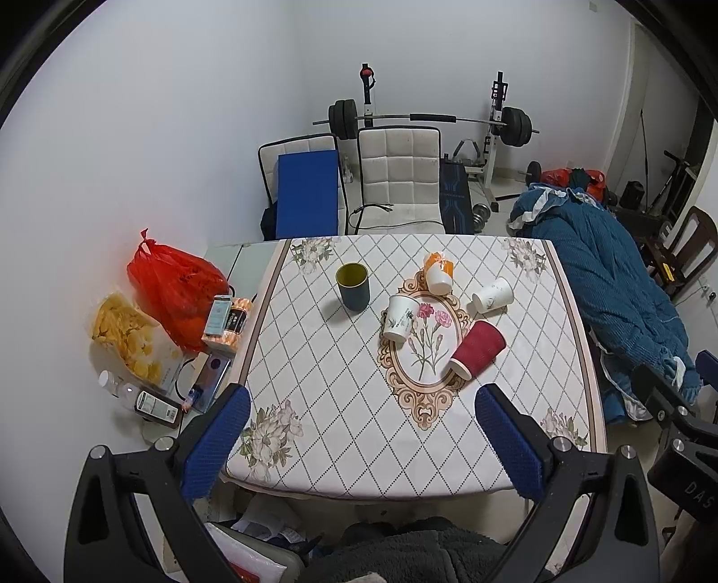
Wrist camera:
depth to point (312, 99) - 173.6cm
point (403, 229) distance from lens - 126.2cm
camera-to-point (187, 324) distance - 60.6cm
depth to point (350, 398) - 55.0cm
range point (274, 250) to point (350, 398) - 52.5cm
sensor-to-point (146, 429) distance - 52.1cm
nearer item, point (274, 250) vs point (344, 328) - Point (344, 328)
